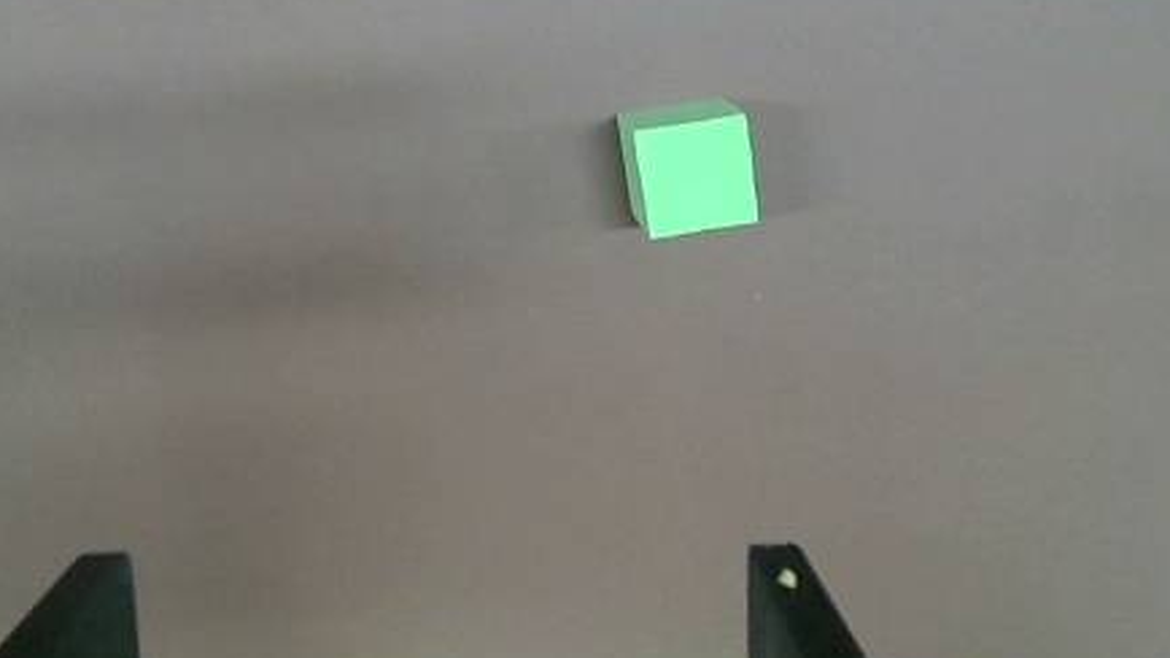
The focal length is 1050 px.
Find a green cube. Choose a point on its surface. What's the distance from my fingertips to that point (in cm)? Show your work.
Where the fingertips would meet: pixel (444, 562), depth ≈ 16.4 cm
Green cube: pixel (688, 152), depth ≈ 54.2 cm
Forward = object depth − fingertip depth = 54.2 − 16.4 = 37.8 cm
Right of the fingertips ≈ 10.2 cm
Down from the fingertips ≈ -7.5 cm
Total distance = √(forward² + right² + down²) = √(37.8² + 10.2² + (-7.5)²) = 39.9 cm
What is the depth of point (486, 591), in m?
0.667
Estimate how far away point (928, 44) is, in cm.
58.5
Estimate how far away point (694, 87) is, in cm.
59.0
